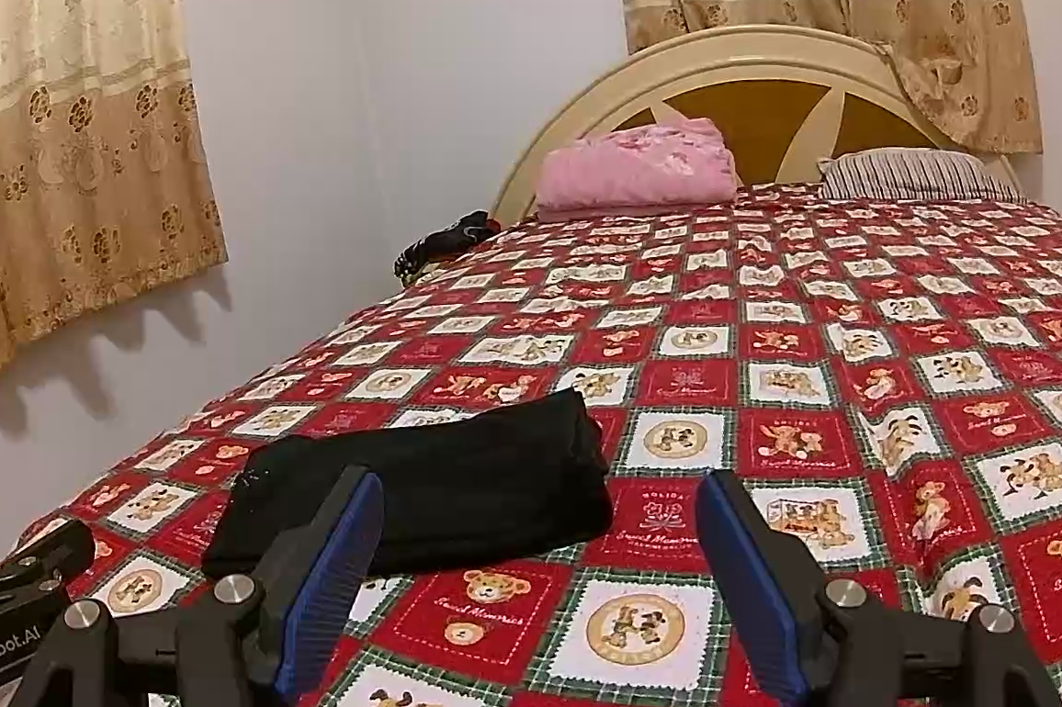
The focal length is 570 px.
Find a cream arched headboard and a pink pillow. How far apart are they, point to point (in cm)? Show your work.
Cream arched headboard: pixel (793, 98), depth ≈ 162.2 cm
Pink pillow: pixel (670, 164), depth ≈ 149.7 cm
Offset in the image plane ≈ 56.3 cm
Depth offset = 162.2 − 149.7 = 12.5 cm
Total distance = √(offset in the image plane² + depth offset²) = √(56.3² + 12.5²) = 57.7 cm
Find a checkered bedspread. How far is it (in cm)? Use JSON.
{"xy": [977, 405], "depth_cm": 36.9}
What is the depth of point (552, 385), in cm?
57.2
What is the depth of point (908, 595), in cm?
23.2
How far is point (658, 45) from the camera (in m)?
1.729
